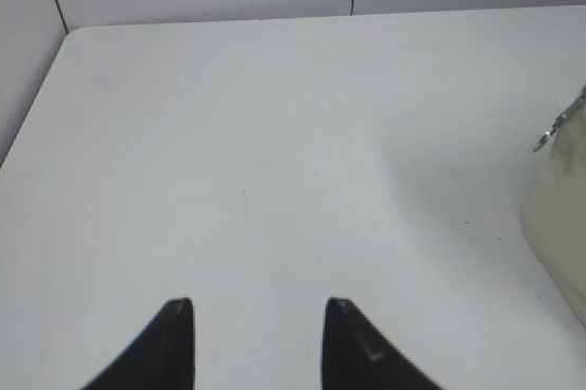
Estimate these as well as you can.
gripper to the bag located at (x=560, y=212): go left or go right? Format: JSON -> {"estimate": "right"}
